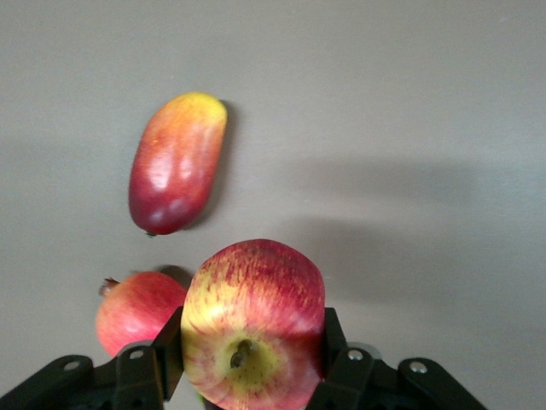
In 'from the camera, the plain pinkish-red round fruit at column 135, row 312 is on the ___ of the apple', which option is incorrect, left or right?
right
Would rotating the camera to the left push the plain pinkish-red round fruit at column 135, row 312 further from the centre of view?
no
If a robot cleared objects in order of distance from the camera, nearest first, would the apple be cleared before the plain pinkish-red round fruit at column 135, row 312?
yes
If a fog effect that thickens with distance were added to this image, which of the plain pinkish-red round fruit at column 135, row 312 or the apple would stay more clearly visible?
the apple
